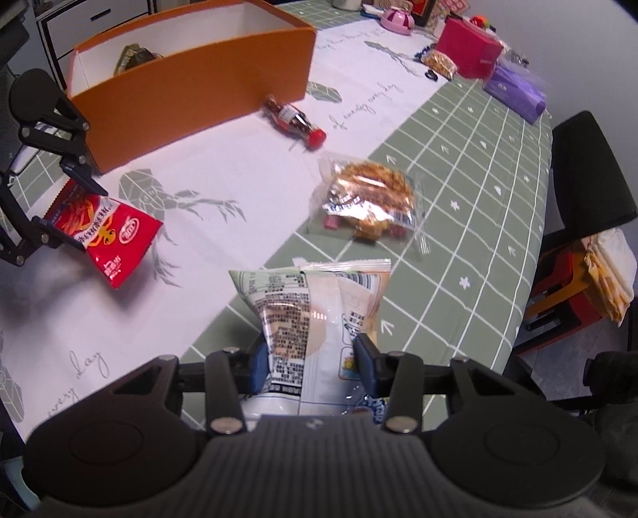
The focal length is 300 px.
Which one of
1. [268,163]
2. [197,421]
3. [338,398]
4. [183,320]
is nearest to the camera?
[338,398]

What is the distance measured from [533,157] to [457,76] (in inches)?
10.43

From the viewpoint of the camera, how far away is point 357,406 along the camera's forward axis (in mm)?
129

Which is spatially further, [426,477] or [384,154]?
[384,154]

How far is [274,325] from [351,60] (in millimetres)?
537

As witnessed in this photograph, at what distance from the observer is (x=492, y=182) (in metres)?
0.38

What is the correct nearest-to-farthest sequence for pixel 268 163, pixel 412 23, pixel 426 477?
pixel 426 477 < pixel 268 163 < pixel 412 23

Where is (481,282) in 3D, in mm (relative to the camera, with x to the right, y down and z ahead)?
(187, 16, 300)

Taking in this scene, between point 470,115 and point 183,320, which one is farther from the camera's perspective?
point 470,115

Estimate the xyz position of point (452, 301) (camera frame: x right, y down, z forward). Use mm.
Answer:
(142, 35, 284)

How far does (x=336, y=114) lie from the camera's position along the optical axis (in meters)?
0.38

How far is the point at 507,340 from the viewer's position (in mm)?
275

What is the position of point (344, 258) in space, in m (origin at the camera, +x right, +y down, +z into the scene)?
(0.027, -0.010, 0.285)

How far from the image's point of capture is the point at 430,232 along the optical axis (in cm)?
31.6

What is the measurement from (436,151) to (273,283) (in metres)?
0.35

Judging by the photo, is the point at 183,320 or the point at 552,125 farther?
the point at 552,125

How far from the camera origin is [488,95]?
0.53 meters

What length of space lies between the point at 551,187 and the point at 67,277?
2.860ft

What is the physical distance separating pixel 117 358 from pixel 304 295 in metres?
0.19

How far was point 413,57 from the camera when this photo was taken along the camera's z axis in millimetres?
524

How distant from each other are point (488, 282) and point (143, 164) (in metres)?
0.42

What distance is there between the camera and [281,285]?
0.468 feet

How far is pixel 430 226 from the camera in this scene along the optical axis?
319mm
